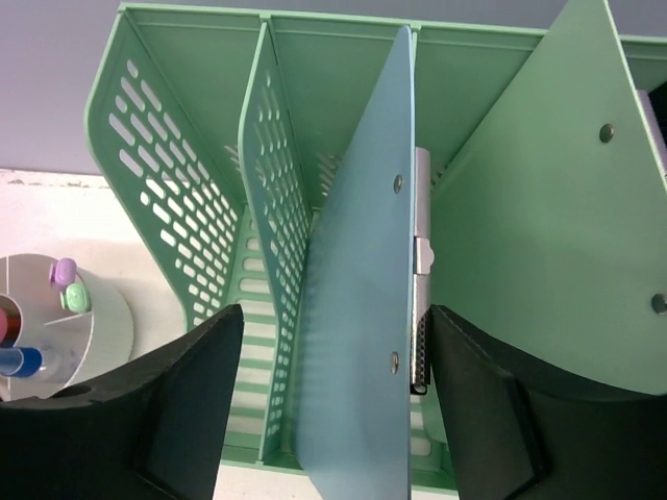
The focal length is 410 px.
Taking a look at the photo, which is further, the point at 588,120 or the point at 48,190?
the point at 48,190

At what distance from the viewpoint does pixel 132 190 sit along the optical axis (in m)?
0.246

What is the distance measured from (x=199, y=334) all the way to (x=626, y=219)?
0.533 ft

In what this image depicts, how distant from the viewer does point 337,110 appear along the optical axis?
0.286 meters

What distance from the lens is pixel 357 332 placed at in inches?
7.41

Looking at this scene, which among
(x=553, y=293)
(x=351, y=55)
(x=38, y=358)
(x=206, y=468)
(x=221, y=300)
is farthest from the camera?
(x=221, y=300)

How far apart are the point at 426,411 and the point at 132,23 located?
390mm

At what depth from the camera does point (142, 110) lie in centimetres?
24.6

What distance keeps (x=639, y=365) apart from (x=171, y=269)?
0.286 m

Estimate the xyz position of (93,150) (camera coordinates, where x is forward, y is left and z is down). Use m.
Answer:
(0.207, 0.125, -0.052)

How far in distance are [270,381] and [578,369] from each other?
234 mm

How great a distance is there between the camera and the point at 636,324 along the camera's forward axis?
15.6 centimetres

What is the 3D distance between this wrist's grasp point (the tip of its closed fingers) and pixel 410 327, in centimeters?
3.2

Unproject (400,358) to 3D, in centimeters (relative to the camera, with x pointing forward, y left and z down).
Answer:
(13.0, -2.0, 3.4)

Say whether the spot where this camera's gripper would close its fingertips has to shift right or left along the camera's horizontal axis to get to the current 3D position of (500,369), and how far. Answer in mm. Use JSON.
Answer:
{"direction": "right", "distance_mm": 36}

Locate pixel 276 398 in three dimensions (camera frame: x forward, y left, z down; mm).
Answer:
(367, 56, 131)

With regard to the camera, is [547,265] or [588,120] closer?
[588,120]

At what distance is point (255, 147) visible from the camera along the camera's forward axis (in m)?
0.223

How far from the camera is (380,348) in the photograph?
15.2 centimetres

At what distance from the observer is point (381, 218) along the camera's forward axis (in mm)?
166

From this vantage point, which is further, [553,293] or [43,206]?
[43,206]

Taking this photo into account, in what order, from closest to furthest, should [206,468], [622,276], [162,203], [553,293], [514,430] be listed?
[514,430] → [206,468] → [622,276] → [553,293] → [162,203]

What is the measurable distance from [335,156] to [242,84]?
0.102 metres

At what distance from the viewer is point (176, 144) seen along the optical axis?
29.3cm

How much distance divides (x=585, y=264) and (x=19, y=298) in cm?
41.7

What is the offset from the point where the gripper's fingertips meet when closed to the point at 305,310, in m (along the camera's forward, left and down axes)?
(0.231, 0.028, 0.030)

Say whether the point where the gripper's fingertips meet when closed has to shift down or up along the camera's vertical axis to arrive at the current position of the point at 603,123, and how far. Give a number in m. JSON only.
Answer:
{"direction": "up", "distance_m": 0.078}
